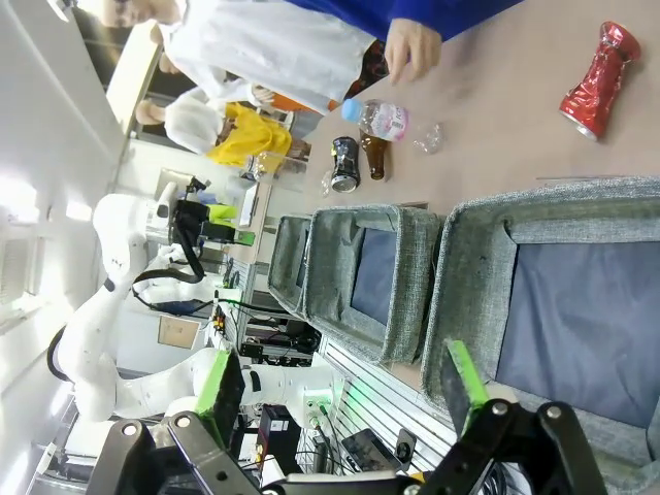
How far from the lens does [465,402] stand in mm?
113

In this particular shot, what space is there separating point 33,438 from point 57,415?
2.620 feet

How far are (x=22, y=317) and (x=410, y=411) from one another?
131.06 inches

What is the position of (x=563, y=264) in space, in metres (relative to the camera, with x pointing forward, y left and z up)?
(0.332, -0.239, -0.009)

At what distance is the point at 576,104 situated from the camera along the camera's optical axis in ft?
0.95

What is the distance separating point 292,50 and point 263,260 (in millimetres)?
1468

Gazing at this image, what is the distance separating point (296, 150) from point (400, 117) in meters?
2.21

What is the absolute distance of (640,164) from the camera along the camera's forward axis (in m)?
0.26

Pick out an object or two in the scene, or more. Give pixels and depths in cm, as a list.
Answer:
- red can (598, 77): 26.8 cm
- Can basket (536, 221): 36.8 cm

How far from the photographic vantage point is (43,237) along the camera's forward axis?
2.81 metres

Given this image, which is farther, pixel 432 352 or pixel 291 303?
pixel 291 303

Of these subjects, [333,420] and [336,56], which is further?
[336,56]

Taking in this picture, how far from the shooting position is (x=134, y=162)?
539.8cm

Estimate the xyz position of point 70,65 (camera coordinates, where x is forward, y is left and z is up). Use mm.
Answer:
(2507, 2376, 1737)

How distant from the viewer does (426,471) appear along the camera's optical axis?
632mm

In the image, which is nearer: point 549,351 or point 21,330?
point 549,351

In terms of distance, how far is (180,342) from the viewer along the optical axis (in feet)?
10.86

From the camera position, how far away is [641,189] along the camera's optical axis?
201 millimetres
